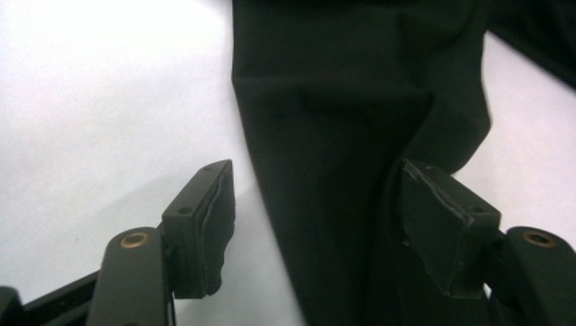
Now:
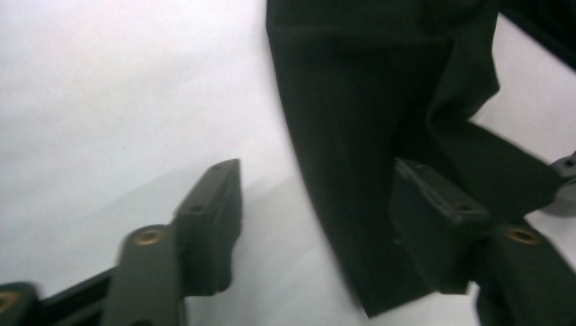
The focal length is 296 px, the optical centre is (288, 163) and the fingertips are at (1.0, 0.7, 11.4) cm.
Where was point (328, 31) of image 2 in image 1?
[295, 84]
